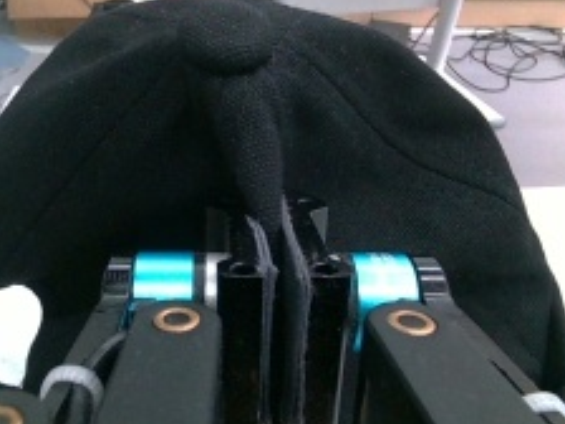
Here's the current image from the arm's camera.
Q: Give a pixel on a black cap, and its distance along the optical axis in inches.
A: (243, 135), 3 in
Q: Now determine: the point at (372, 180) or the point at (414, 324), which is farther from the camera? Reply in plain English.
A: The point at (372, 180) is farther.
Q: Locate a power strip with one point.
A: I can't see the power strip here.
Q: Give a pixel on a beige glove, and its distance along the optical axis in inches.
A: There isn't a beige glove in this view.
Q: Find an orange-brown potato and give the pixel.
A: I can't see the orange-brown potato here.
